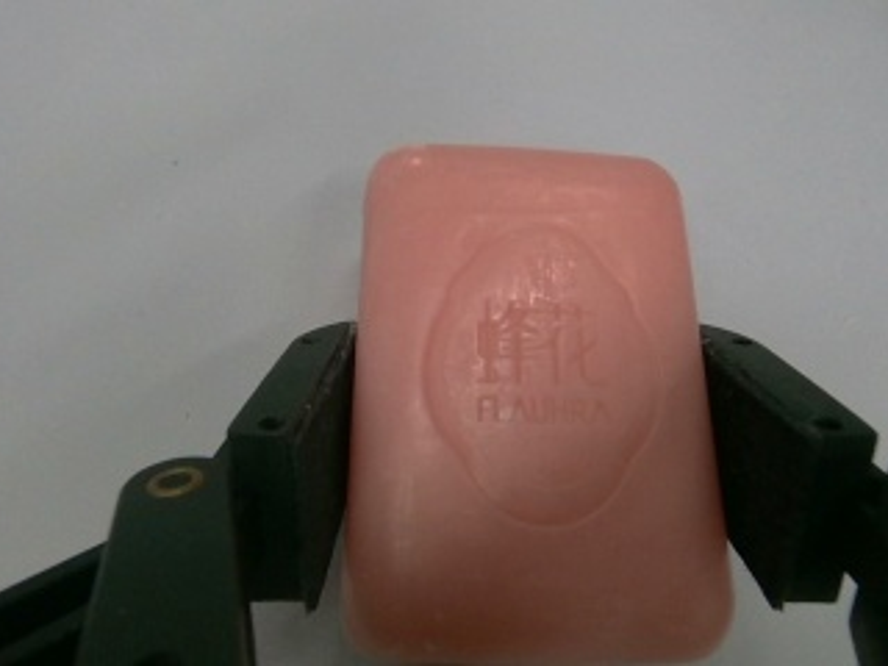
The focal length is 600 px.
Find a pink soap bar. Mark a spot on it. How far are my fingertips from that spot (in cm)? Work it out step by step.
Where the fingertips would meet: at (506, 373), depth ≈ 11.4 cm
Pink soap bar: at (534, 531), depth ≈ 7.1 cm
Ahead = object depth - fingertip depth = 7.1 - 11.4 = -4.3 cm
Right of the fingertips ≈ 0.0 cm
Down from the fingertips ≈ 1.6 cm
Distance = √(ahead² + right² + down²) = √((-4.3)² + 0.0² + 1.6²) = 4.6 cm
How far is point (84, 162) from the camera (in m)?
0.12
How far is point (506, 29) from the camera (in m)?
0.14
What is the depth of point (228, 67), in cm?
13.0
